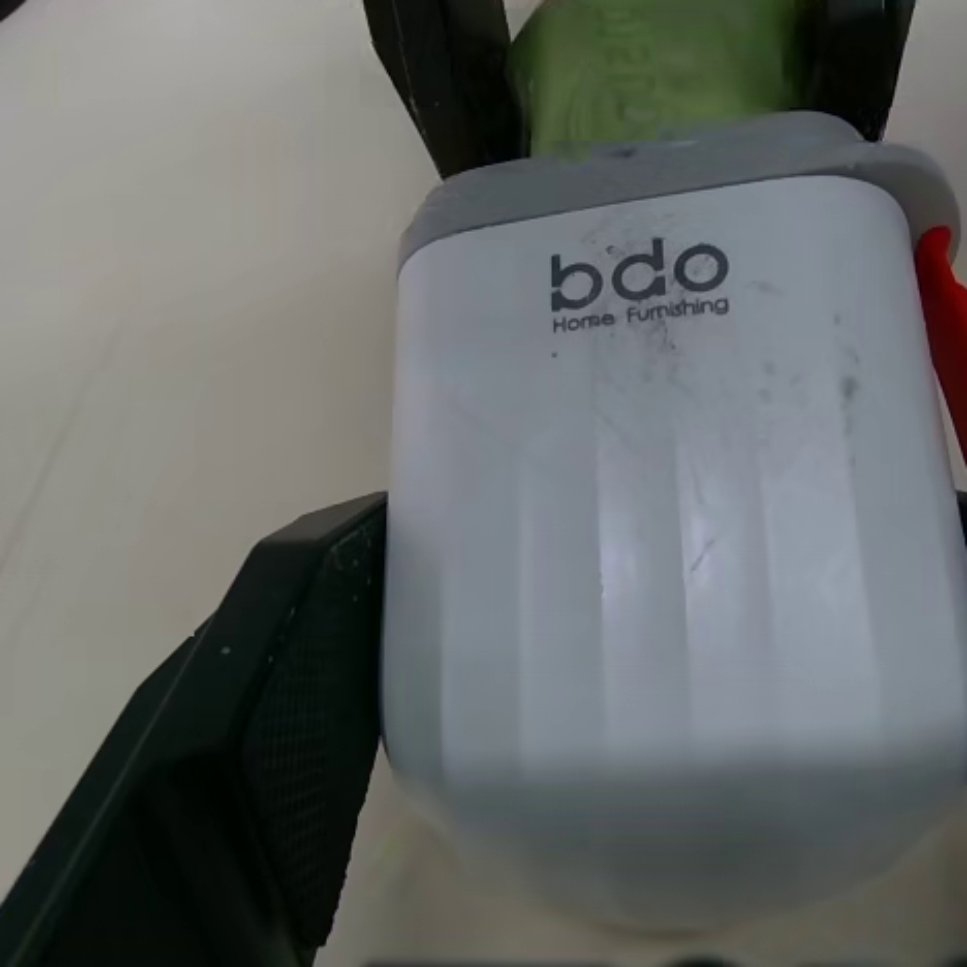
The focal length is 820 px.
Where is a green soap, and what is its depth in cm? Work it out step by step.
Pixel: (625, 58)
Endpoints: (513, 65), (802, 65)
Apparent size = 802 - 513 = 289 px
Actual size ≈ 4.1 cm
Depth = focal length × actual size / apparent size = 820 × 4.1 / 289 = 11.6 cm
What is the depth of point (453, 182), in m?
0.097
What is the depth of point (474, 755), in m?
0.071
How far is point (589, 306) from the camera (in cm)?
8.5
